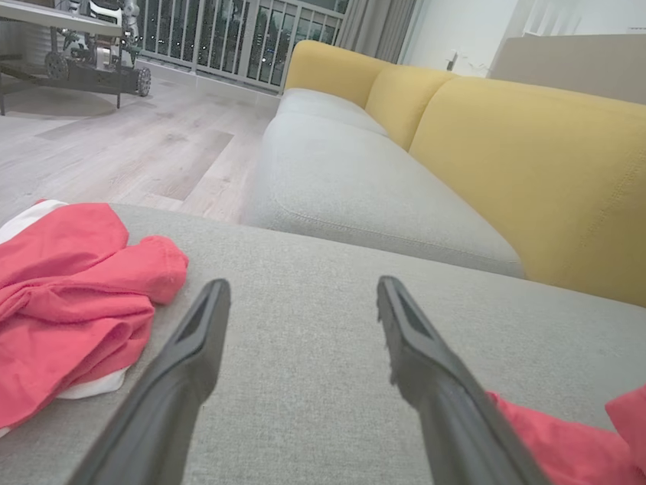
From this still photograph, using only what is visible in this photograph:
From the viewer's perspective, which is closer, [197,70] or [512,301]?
[512,301]

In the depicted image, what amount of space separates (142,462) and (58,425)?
0.652 ft

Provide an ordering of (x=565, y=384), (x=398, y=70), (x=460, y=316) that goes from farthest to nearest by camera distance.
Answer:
(x=398, y=70), (x=460, y=316), (x=565, y=384)

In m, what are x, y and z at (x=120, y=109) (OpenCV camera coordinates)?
(-1.136, -0.747, 1.990)

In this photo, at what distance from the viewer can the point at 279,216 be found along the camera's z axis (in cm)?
65.2

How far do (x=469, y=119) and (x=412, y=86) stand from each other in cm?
64.6

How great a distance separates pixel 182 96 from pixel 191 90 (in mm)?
330

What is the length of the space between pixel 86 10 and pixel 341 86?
161.6 cm

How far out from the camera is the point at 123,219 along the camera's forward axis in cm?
40.2

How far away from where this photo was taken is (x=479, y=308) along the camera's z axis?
43.0 cm

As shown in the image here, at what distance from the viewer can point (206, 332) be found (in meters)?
0.08

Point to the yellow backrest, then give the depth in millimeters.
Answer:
[575,172], 726 millimeters

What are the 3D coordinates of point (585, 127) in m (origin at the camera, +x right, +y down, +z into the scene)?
(0.513, -0.225, 0.742)

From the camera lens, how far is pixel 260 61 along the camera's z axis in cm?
318.9

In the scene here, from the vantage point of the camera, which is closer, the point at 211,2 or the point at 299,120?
the point at 299,120

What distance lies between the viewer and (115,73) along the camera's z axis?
2.15 m

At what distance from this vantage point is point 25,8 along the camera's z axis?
138.7 centimetres

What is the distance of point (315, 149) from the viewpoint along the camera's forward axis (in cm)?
95.6
